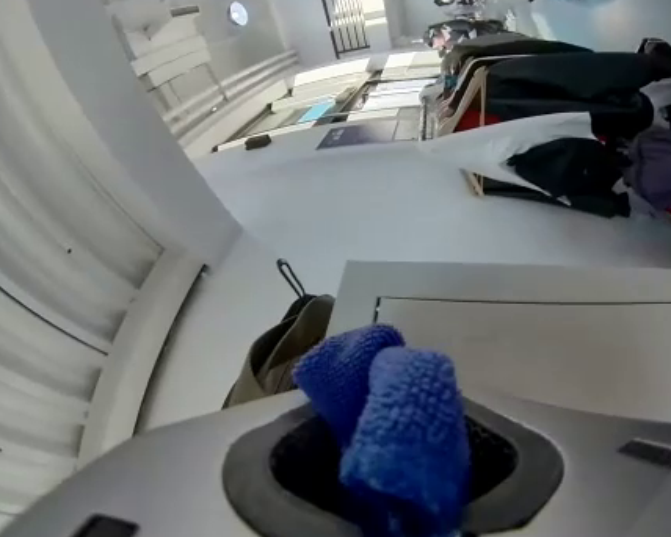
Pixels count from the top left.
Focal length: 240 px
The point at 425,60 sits 3307 millimetres from the camera.
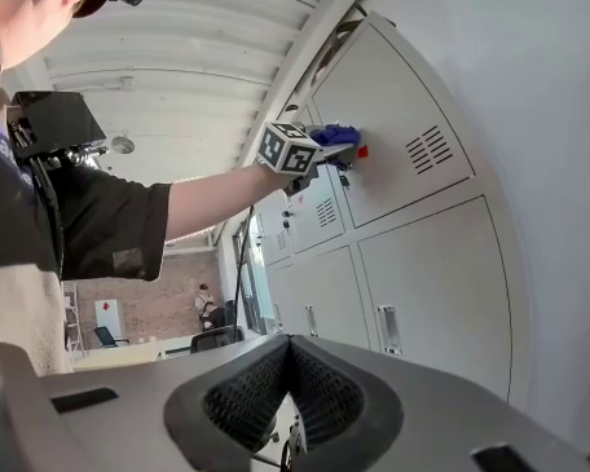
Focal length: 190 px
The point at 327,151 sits 361 millimetres from the camera.
